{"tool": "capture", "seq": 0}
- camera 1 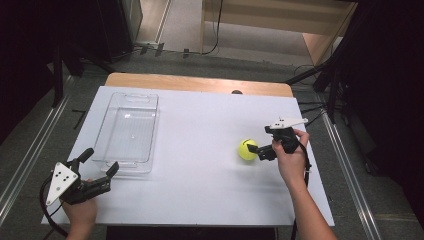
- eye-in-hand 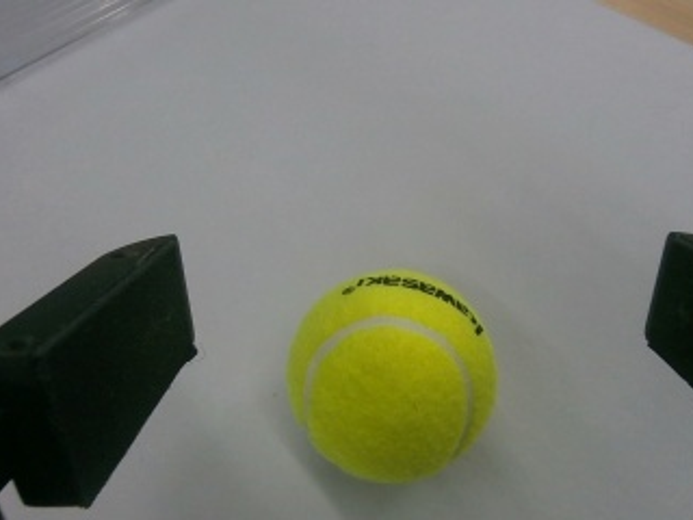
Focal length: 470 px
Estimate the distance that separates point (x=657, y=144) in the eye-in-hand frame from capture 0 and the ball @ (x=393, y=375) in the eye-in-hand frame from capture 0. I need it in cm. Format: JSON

{"value_cm": 20.5}

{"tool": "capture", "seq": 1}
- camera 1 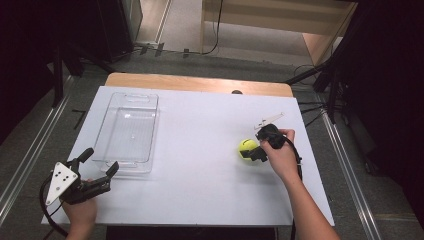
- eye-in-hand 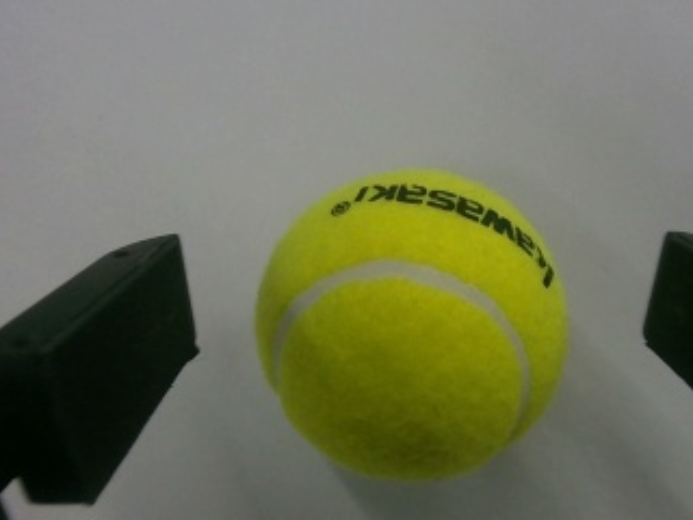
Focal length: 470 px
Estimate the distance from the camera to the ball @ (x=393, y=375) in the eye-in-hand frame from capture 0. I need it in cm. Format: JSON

{"value_cm": 12.4}

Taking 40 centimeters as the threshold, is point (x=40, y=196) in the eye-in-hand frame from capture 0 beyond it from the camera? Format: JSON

{"value": false}

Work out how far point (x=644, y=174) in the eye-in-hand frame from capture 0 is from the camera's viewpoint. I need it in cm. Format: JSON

{"value_cm": 22.3}

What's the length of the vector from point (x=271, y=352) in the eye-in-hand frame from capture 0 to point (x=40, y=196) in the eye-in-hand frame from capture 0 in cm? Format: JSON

{"value_cm": 16.2}

